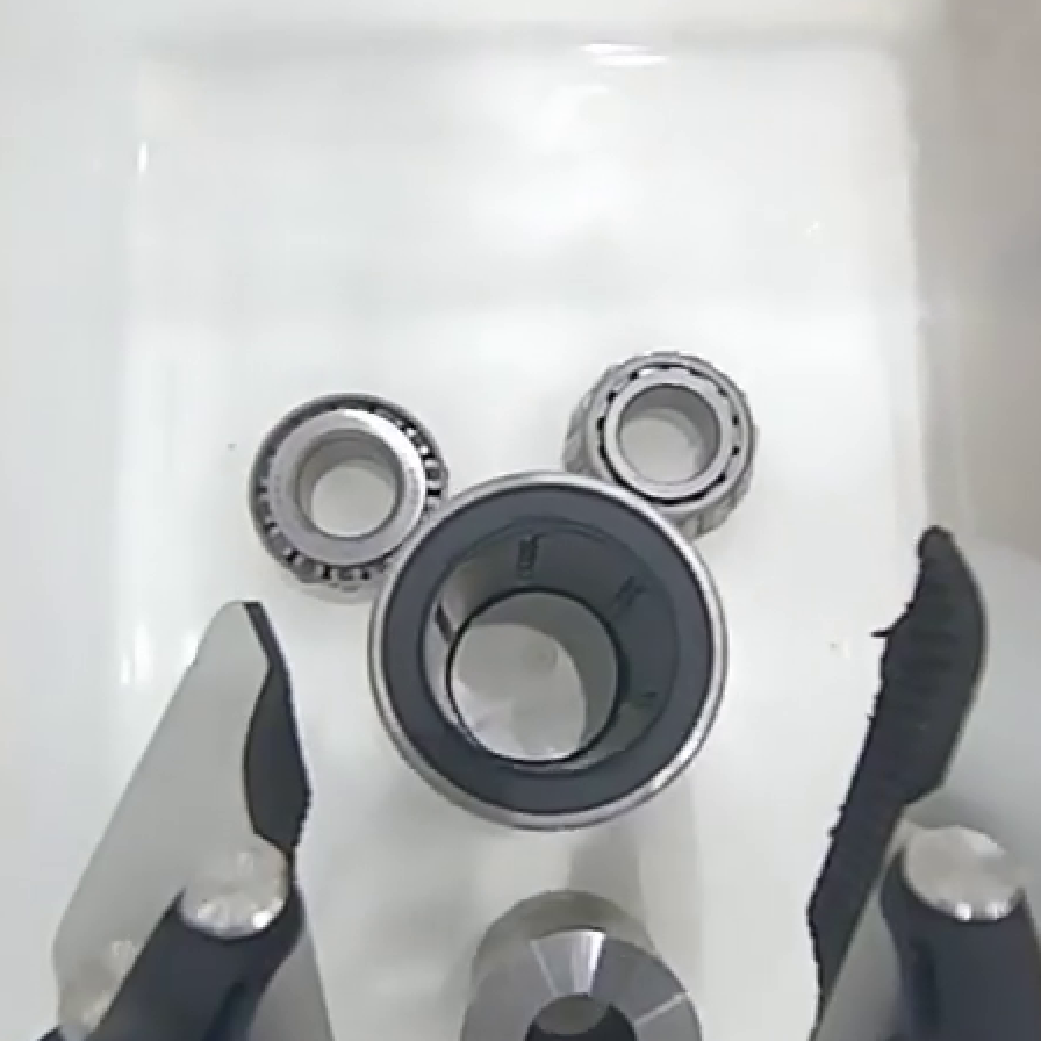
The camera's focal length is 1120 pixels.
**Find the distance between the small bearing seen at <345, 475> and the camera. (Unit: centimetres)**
22.0

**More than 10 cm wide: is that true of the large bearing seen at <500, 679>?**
No.

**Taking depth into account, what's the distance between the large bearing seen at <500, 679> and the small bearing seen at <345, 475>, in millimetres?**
51

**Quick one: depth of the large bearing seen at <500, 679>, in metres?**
0.223

